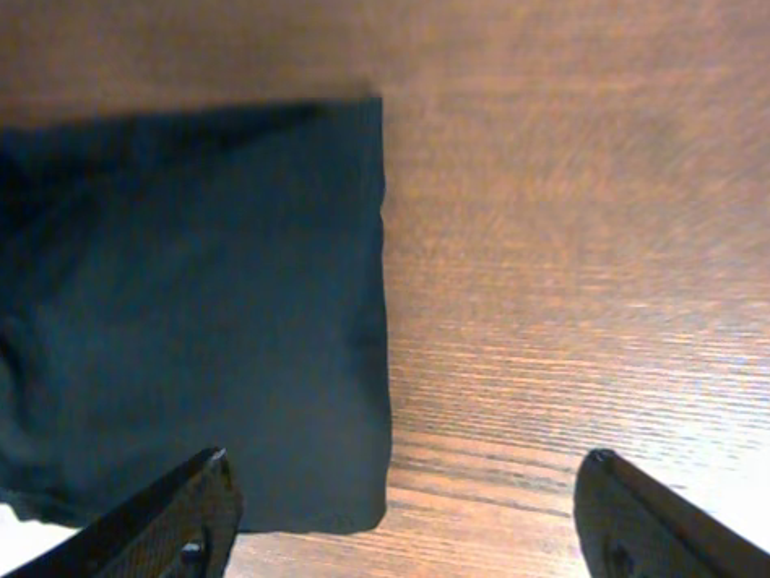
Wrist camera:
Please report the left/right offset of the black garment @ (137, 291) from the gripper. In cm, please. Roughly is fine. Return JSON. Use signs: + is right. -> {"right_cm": -12}
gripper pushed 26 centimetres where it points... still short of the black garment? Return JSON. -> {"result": false}
